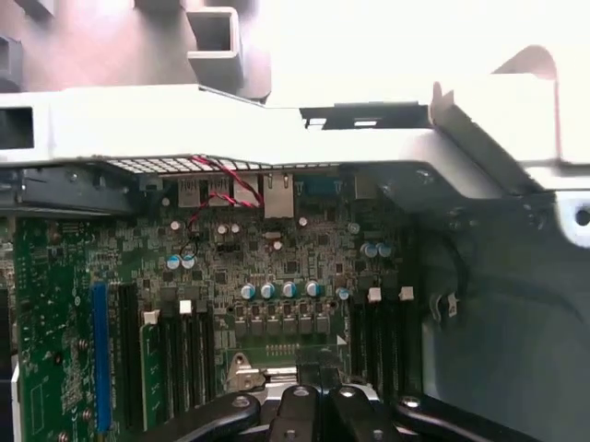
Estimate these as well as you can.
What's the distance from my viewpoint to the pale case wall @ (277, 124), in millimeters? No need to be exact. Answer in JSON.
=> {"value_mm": 101}
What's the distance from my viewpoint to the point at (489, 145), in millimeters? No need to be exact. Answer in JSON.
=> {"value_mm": 95}
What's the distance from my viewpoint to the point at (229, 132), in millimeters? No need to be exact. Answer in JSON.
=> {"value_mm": 90}
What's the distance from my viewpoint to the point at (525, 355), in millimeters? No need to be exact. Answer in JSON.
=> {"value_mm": 145}
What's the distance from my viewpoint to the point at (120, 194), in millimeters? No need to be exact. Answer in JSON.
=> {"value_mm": 205}
